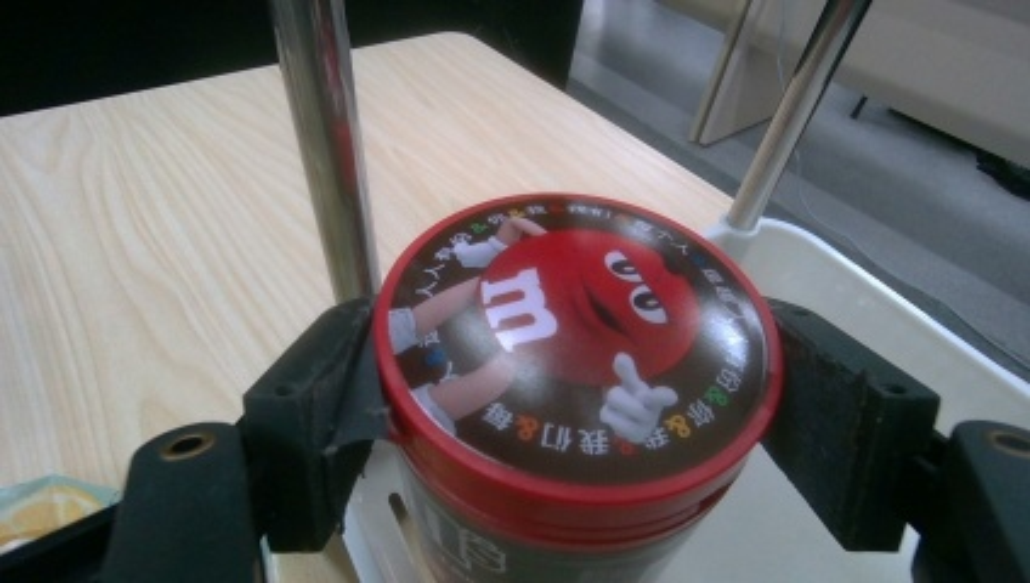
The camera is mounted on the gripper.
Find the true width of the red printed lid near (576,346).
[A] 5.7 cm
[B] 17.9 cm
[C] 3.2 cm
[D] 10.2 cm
A
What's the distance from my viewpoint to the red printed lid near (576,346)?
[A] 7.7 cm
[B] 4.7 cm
A
